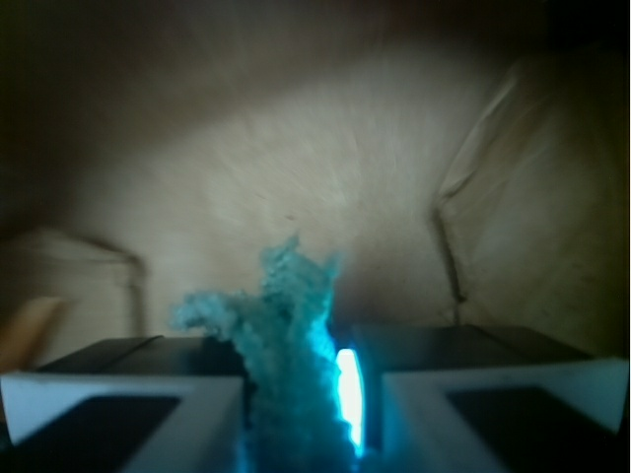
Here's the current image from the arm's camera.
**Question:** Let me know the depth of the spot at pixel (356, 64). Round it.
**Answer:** roughly 9 centimetres

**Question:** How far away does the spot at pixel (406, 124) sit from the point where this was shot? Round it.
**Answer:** roughly 9 centimetres

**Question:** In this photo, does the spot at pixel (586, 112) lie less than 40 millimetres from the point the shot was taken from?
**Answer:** no

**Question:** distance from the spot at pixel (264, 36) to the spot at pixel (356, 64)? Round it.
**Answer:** roughly 3 centimetres

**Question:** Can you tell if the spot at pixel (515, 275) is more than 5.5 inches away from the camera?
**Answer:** no

